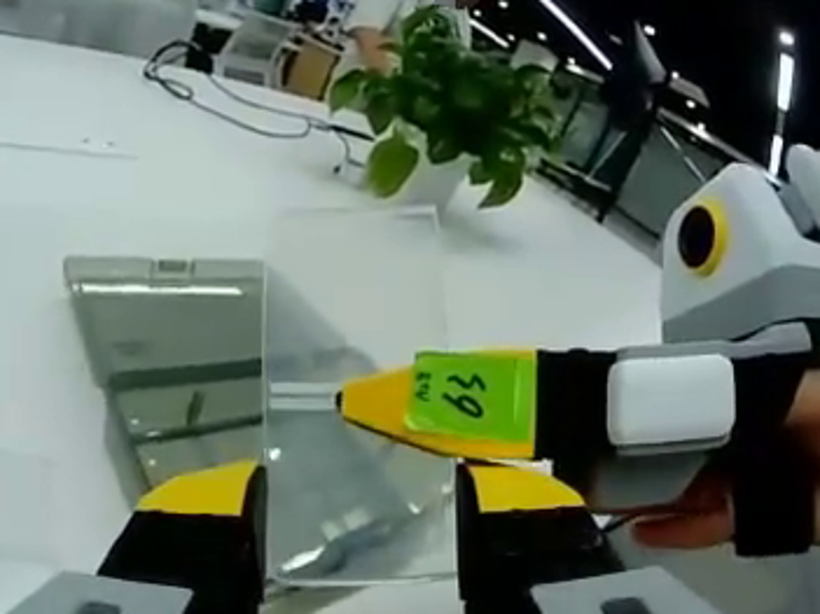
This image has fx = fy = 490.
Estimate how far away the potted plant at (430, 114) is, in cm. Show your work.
Actual size ≈ 29.0 cm
Edge pixels: (359, 73), (526, 170)
Size in the image = √((526 − 359)² + (170 − 73)²) = 193 px
Depth = focal length × actual size ÷ size in the image = 490 × 29.0 ÷ 193 = 73.6 cm
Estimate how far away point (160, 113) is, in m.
0.711
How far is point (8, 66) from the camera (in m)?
0.631
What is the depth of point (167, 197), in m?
0.484
